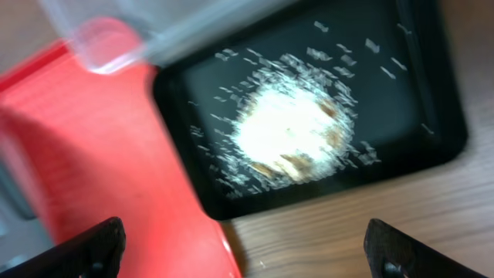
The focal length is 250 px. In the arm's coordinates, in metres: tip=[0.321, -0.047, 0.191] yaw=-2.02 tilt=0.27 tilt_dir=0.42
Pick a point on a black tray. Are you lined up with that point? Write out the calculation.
Black tray: at (409, 122)
Where the gripper would land: (282, 127)
Gap right in the image ≈ 0.128 m
Gap up in the image ≈ 0.012 m
Image right, in the arm's axes = (cos(yaw), sin(yaw)) = (cos(-2.02), sin(-2.02)) = (-0.434, -0.901)
Image up, in the arm's axes = (-sin(yaw), cos(yaw)) = (0.901, -0.434)
Move = gap right * image right + gap up * image up = 0.128 * (-0.434, -0.901) + 0.012 * (0.901, -0.434) = (-0.045, -0.121) m
Target = tip + move = (0.321, -0.047) + (-0.045, -0.121) = (0.276, -0.168) m
Distance to move = sqrt((-0.045)^2 + (-0.121)^2) = 0.129 m
Lined up (within 0.02 m)? 0.129 >= 0.02, so no
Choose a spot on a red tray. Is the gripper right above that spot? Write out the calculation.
Red tray: at (89, 154)
Where the gripper would land: (282, 127)
Gap right in the image ≈ -0.271 m
Gap up in the image ≈ -0.055 m
Image right, in the arm's axes = (cos(yaw), sin(yaw)) = (cos(-2.02), sin(-2.02)) = (-0.434, -0.901)
Image up, in the arm's axes = (-sin(yaw), cos(yaw)) = (0.901, -0.434)
Move = gap right * image right + gap up * image up = -0.271 * (-0.434, -0.901) + (-0.055) * (0.901, -0.434) = (0.068, 0.268) m
Target = tip + move = (0.321, -0.047) + (0.068, 0.268) = (0.389, 0.221) m
Distance to move = sqrt(0.068^2 + 0.268^2) = 0.276 m
Lined up (within 0.02 m)? 0.276 >= 0.02, so no
